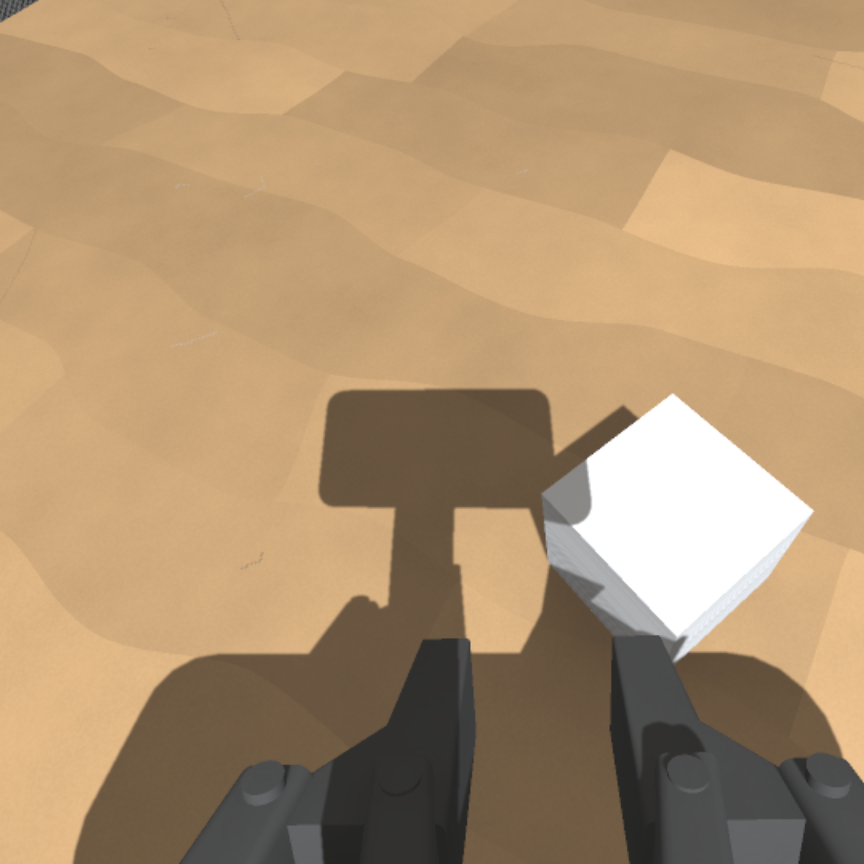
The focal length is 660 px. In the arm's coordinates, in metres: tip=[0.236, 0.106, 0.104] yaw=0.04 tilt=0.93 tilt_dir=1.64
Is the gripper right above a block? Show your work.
Block: at (668, 528)
Where the gripper would land if lowered vertically: (552, 734)
Gap right in the image ~ 0.025 m
Gap up in the image ~ 0.030 m
Image right, in the arm's axes = (cos(yaw), sin(yaw)) = (cos(0.04), sin(0.04)) = (0.999, 0.040)
Image up, in the arm's axes = (-sin(yaw), cos(yaw)) = (-0.040, 0.999)
Move = gap right * image right + gap up * image up = 0.025 * (0.999, 0.040) + 0.030 * (-0.040, 0.999) = (0.024, 0.031) m
Target = tip + move = (0.236, 0.106) + (0.024, 0.031) = (0.260, 0.137) m
Distance to move = sqrt(0.024**2 + 0.031**2) = 0.039 m
Lined up (within 0.02 m)? 0.039 >= 0.02, so no
